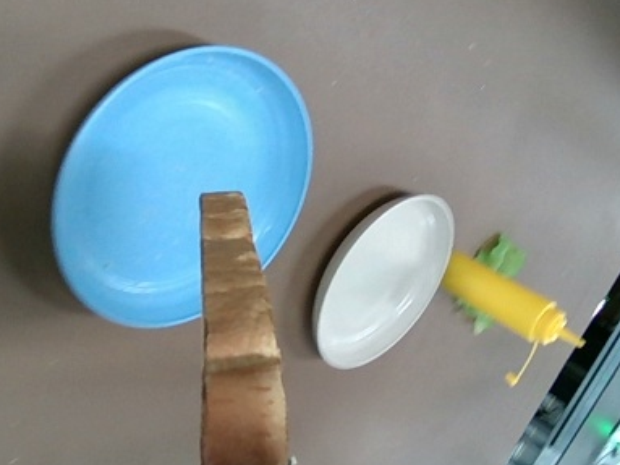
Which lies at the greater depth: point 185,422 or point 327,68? Point 185,422.
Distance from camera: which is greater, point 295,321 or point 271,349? Point 295,321.
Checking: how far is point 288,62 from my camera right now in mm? 456 mm.
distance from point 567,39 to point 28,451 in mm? 698 mm.
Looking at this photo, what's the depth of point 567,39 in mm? 741 mm.
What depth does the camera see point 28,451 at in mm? 445 mm.
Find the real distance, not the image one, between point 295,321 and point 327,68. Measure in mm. 249 mm.
